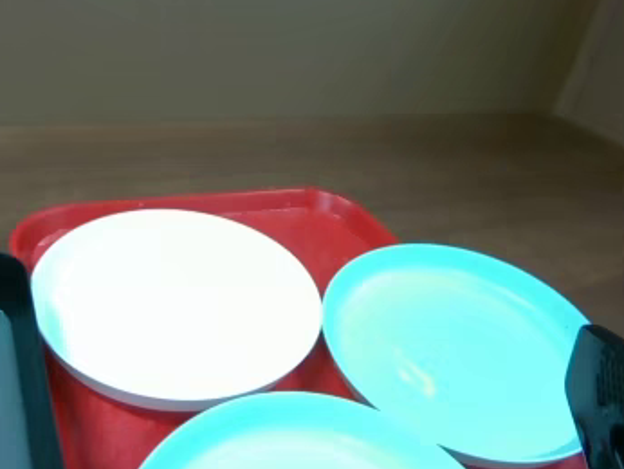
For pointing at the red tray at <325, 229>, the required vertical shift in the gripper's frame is down.
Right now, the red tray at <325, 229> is 43.1 centimetres from the gripper tips.
